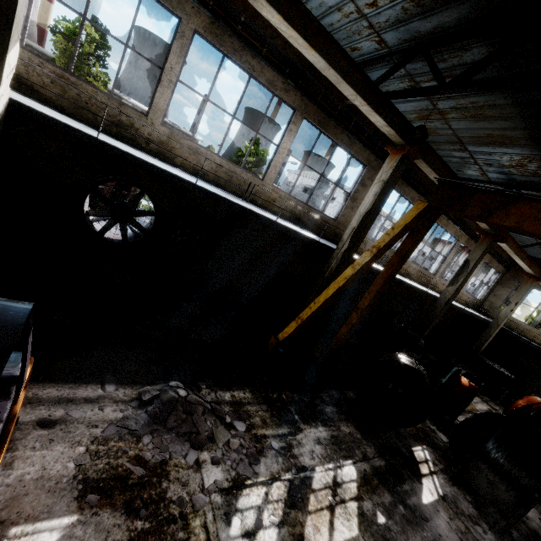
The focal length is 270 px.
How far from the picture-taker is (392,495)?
20.1ft

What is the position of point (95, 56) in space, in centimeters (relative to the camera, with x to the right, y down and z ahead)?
(-1207, -1474, 1861)

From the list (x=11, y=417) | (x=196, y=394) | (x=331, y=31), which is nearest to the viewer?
(x=11, y=417)

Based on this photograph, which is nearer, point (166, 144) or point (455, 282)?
point (166, 144)

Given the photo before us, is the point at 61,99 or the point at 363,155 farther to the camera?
the point at 363,155

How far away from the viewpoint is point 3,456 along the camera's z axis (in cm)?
362

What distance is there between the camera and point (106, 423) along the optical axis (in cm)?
462

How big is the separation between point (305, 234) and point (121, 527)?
7.59 metres

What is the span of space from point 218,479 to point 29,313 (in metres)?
3.98

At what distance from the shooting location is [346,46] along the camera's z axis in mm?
8148

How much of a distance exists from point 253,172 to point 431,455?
24.7 metres

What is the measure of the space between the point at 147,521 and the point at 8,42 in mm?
7273

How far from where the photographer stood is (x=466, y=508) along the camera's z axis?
271 inches

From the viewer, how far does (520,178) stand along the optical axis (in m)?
10.5

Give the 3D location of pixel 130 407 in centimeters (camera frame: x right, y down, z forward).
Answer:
(-264, 257, 510)

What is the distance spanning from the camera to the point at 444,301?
13.5 m

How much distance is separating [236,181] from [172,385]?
22.4ft

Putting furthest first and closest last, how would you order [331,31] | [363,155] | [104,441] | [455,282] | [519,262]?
[519,262] > [455,282] > [363,155] > [331,31] > [104,441]

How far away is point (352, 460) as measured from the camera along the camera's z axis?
6.55 meters

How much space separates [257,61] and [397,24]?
3880 millimetres

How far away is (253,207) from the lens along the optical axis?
8.70 m

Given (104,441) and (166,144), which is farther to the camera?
(166,144)

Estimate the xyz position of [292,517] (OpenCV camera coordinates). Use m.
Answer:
(0.39, 4.26, 4.66)
